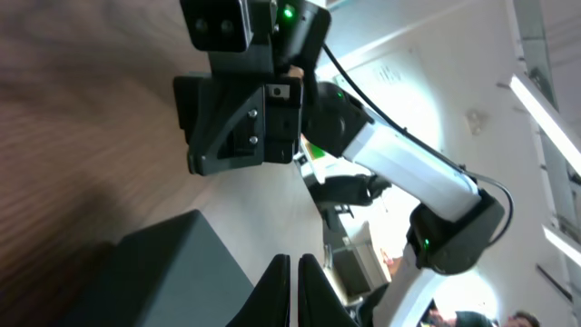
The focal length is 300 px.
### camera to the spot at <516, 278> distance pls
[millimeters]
3806

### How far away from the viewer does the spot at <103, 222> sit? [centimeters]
25.4

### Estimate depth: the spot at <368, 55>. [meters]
3.340

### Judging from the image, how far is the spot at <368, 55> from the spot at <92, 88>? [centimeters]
341.8

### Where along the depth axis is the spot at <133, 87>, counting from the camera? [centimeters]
36.3

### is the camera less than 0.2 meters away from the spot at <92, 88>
no

